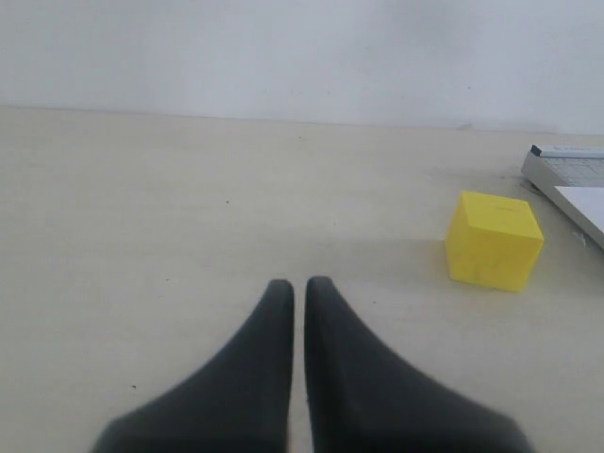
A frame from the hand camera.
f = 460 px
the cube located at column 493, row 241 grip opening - 0.082 metres.
